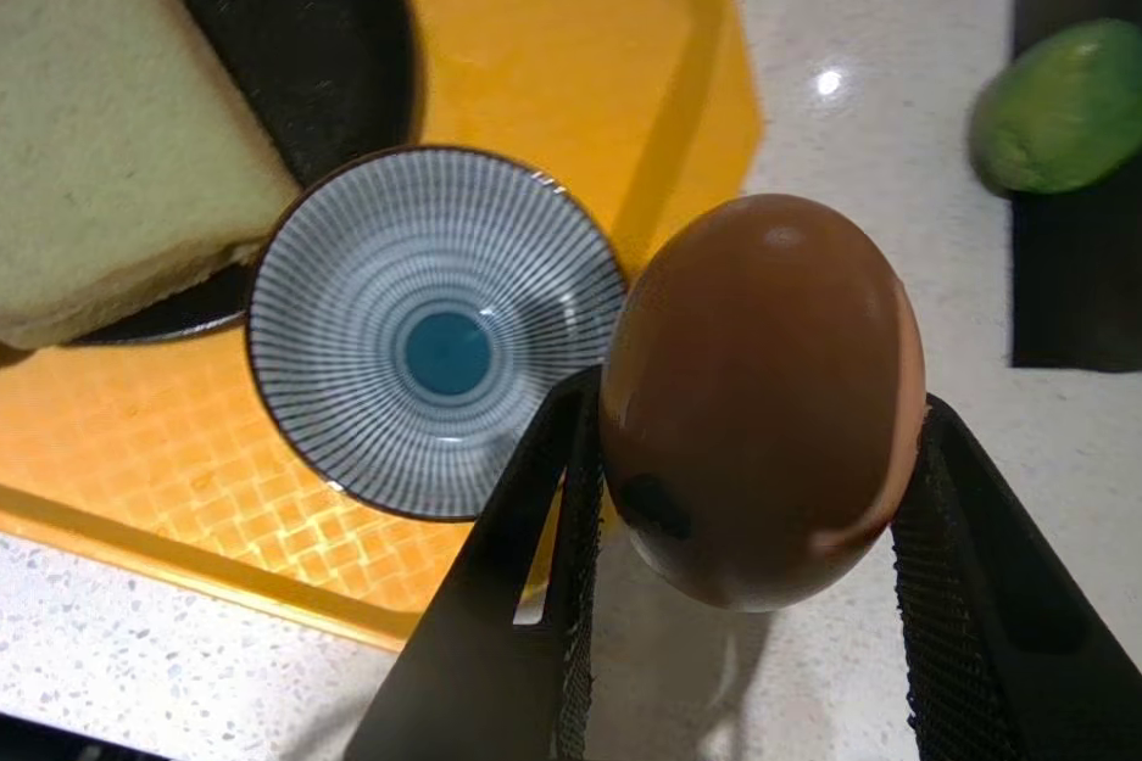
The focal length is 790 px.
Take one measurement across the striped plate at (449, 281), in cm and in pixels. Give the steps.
Physical size ≈ 10.9 cm
Endpoints: (304, 459), (538, 172)
Size in the image = √((538 - 304)² + (459 - 172)²) = 370 px
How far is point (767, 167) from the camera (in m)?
0.328
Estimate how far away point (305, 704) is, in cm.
27.1
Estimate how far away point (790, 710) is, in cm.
31.4
